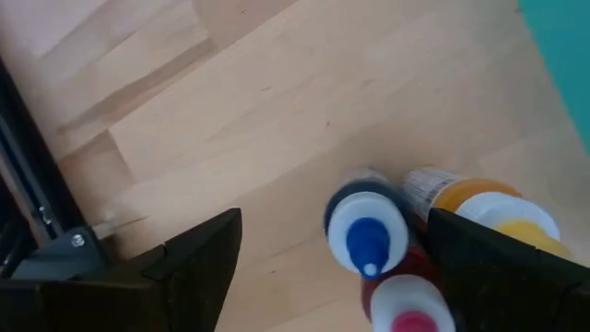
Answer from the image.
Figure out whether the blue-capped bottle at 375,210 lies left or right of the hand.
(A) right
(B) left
A
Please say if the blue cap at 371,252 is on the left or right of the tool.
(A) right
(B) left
A
